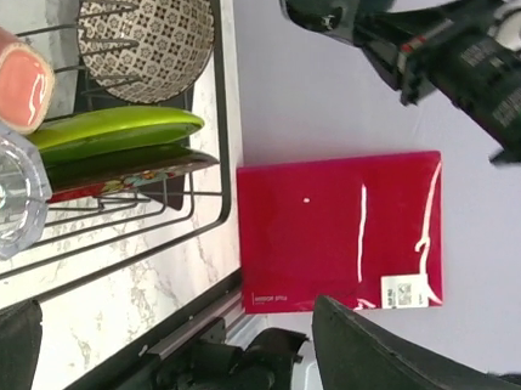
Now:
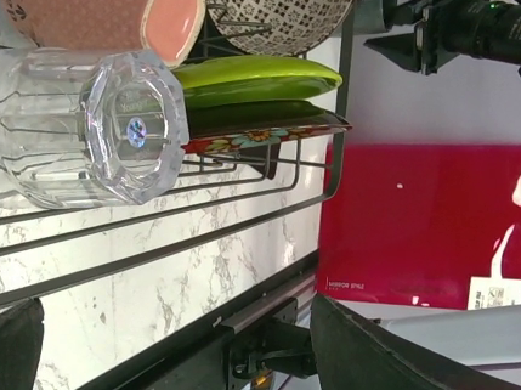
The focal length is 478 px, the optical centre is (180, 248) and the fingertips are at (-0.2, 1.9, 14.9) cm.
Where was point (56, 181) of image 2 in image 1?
out of view
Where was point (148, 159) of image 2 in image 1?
[12, 217]
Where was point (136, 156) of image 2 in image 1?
out of view
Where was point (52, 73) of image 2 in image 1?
out of view
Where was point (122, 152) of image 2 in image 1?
out of view
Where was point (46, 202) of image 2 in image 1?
out of view
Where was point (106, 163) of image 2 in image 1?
out of view
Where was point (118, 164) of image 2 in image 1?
out of view
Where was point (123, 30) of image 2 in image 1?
out of view
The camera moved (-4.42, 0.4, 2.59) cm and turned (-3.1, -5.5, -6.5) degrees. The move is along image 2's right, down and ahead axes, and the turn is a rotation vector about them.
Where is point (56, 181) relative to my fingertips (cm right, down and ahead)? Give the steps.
Match in image 1: out of view, so can't triangulate
Depth by eye ≈ 20.7 cm
Right of the camera = (x - centre x) × depth / focal length = (56 - 180) × 20.7 / 478 = -5.4 cm
Down from the camera = (y - centre y) × depth / focal length = (181 - 248) × 20.7 / 478 = -2.9 cm
From the fingertips = (right, down, depth) - fingertips = (-5.4, -2.9, 20.7) - (-0.2, 1.9, 14.9) = (-5.2, -4.8, 5.8) cm
Between the fingers? no
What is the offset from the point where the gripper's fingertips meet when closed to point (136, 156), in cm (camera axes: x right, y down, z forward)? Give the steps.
Match in image 1: out of view, so can't triangulate
Depth by eye ≈ 20.8 cm
Right of the camera = (x - centre x) × depth / focal length = (136 - 180) × 20.8 / 478 = -1.9 cm
Down from the camera = (y - centre y) × depth / focal length = (156 - 248) × 20.8 / 478 = -4.0 cm
From the fingertips = (right, down, depth) - fingertips = (-1.9, -4.0, 20.8) - (-0.2, 1.9, 14.9) = (-1.7, -5.9, 5.9) cm
Between the fingers? no
